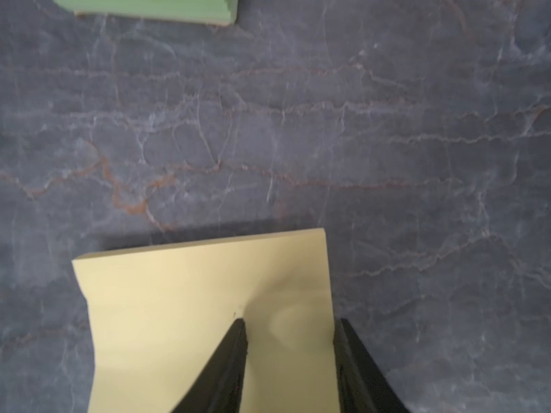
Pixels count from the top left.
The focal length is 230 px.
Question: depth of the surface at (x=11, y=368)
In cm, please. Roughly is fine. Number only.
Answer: 12

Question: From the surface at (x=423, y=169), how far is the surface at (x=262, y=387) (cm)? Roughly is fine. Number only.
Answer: 11

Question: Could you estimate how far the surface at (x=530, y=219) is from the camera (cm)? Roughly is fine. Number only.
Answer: 9

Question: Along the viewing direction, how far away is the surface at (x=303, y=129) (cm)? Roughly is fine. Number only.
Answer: 10

